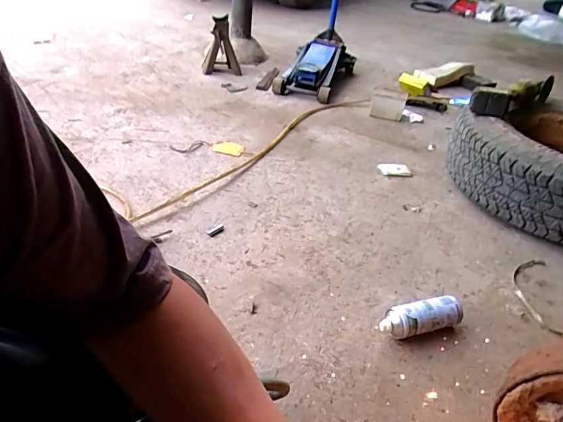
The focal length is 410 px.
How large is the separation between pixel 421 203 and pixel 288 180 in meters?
0.419

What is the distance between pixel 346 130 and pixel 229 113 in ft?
1.558

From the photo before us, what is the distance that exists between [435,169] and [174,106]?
103.0 cm

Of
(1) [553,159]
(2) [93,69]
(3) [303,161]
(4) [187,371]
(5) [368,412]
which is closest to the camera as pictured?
(4) [187,371]

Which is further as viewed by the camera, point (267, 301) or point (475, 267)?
point (475, 267)

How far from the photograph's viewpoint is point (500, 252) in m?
1.088

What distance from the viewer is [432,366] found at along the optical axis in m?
0.809

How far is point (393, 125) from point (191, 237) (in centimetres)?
99.8

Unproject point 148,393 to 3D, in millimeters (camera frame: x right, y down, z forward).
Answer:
(-106, 146, 330)

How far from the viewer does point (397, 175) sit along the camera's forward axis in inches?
53.15

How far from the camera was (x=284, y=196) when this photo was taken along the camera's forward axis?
122.8cm

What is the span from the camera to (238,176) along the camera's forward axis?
1283 mm

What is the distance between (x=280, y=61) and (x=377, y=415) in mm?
1844

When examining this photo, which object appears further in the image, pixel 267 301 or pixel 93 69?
pixel 93 69

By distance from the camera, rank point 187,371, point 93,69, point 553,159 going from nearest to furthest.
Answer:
point 187,371 → point 553,159 → point 93,69

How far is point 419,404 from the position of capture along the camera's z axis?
741 millimetres

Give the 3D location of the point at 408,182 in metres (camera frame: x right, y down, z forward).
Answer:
(0.416, -0.093, 1.327)

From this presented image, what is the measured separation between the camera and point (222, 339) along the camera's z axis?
0.343 metres

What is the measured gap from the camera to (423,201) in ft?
4.117

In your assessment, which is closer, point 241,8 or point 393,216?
point 393,216

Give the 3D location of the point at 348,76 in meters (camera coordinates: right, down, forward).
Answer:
(0.347, -0.693, 2.094)

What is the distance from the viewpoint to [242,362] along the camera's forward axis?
34.3 cm

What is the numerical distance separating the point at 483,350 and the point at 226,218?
69.2 centimetres
